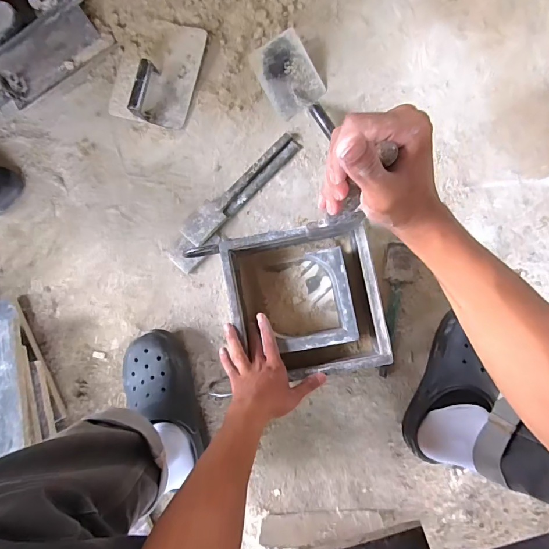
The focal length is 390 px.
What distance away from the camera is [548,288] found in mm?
694

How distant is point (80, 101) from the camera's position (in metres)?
0.84

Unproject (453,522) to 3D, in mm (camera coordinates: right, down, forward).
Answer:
(303, 419, 656)

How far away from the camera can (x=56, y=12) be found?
717 millimetres

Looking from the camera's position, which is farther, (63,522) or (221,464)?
(221,464)

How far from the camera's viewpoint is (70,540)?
0.28 metres

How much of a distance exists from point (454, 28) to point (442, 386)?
668mm

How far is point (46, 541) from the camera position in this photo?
26.3 cm

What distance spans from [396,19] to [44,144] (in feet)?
2.51

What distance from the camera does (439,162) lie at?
0.74 meters

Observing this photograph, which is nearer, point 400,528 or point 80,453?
point 80,453

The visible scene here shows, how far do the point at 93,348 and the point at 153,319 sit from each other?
12.6 cm

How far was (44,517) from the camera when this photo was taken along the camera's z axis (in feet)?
0.89

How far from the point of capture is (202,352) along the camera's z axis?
0.72 meters

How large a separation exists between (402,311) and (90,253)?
0.61 meters

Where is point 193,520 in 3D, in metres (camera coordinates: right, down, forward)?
(-0.064, 0.195, 0.308)

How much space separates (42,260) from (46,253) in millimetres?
15

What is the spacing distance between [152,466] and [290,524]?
0.27m

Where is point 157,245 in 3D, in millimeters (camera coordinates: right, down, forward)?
(-230, -58, 762)

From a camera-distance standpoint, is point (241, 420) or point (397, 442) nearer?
point (241, 420)

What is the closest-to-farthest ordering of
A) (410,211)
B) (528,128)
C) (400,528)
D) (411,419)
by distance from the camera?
1. (410,211)
2. (400,528)
3. (411,419)
4. (528,128)

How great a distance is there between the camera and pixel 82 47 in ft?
2.66

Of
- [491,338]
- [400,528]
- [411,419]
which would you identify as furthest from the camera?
[411,419]
